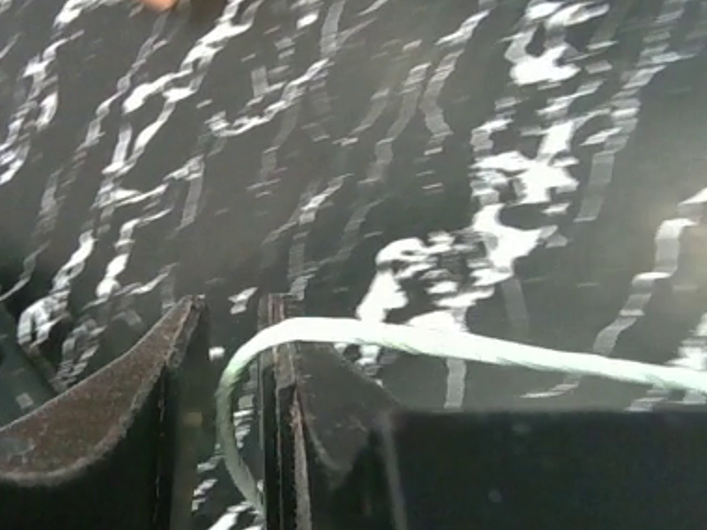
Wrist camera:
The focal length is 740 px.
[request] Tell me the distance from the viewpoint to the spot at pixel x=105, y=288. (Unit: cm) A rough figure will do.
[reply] approximately 46 centimetres
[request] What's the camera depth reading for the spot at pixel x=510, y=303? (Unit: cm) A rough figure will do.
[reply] approximately 35 centimetres
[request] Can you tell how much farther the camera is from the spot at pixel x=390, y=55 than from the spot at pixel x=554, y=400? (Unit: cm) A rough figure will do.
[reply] approximately 5 centimetres
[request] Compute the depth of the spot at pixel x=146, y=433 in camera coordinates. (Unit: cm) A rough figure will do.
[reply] approximately 8 centimetres
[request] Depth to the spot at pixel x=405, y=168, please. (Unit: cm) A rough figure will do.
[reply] approximately 37 centimetres
